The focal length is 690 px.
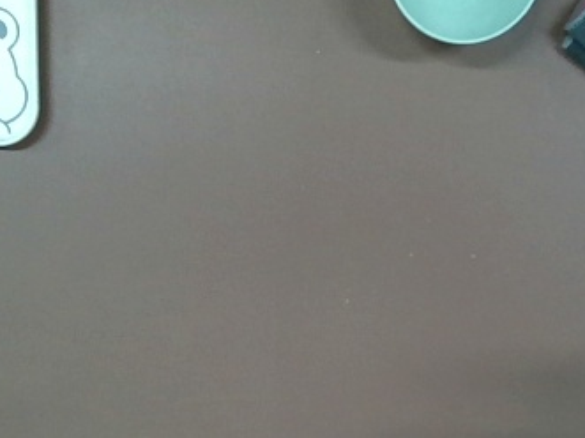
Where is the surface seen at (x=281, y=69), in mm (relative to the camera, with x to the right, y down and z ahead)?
(-8, -123, 593)

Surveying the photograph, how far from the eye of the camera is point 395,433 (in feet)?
1.99

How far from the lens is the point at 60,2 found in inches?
23.59

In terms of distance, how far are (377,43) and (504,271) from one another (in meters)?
0.22

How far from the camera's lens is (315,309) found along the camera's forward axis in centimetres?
60.3

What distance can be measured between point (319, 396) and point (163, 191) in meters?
0.23

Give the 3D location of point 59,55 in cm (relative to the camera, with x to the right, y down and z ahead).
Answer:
(-19.2, -13.4, 60.2)

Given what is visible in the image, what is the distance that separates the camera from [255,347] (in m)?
0.61

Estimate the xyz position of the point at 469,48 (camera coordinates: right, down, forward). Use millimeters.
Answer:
(149, -142, 585)

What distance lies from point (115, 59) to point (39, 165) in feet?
0.36

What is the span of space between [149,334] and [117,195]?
125mm

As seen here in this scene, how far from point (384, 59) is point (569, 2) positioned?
16.2cm

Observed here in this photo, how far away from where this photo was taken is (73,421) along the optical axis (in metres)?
0.62

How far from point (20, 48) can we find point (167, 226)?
186 millimetres

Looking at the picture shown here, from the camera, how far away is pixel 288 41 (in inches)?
23.29

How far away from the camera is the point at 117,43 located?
59.9 centimetres

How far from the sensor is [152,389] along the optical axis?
61.4 cm

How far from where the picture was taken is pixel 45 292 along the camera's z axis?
2.014ft
